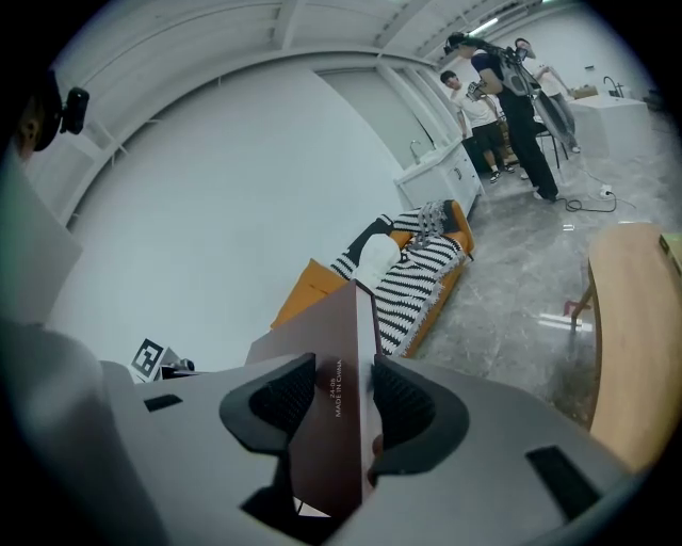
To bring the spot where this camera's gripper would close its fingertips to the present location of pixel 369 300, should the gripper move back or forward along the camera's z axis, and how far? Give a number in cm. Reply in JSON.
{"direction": "forward", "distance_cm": 2.5}

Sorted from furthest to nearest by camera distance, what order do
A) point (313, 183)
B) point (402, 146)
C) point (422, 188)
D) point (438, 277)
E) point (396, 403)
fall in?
1. point (402, 146)
2. point (422, 188)
3. point (313, 183)
4. point (438, 277)
5. point (396, 403)

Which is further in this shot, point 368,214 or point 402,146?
point 402,146

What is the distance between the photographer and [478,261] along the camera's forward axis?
1089 millimetres

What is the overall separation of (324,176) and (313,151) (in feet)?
0.838

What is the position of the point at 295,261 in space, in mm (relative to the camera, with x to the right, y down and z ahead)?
(-378, -110, 1171)

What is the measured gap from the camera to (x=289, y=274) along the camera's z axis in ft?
3.787

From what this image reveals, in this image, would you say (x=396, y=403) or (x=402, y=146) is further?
(x=402, y=146)

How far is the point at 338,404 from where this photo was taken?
0.091 m

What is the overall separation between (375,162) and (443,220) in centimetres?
99.3

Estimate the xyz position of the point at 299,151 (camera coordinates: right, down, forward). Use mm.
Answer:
(-388, -1047, 1128)

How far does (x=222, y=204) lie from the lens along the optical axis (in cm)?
91.8

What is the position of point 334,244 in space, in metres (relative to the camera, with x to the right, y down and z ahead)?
(-0.098, -0.260, 1.298)

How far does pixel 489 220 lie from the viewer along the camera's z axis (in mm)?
1300

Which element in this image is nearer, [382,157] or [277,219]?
[277,219]

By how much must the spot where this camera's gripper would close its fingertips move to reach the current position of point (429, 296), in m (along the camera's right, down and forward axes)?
(0.436, 0.052, 0.660)

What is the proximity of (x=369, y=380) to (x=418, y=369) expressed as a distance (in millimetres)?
35

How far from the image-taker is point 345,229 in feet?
4.388

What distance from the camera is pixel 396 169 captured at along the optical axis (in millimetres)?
1577

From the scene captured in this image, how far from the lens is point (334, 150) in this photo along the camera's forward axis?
1.255 m

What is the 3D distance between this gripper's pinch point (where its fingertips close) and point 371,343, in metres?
0.026

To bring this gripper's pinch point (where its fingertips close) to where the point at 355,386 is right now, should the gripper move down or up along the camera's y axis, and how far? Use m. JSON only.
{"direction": "down", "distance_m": 0.019}

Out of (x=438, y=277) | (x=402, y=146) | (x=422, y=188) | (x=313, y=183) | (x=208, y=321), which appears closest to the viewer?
(x=438, y=277)

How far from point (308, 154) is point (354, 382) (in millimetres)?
1575

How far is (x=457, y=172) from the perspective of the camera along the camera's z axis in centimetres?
130.4

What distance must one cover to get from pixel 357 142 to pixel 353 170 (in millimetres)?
368

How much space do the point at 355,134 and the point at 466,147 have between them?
1.928m
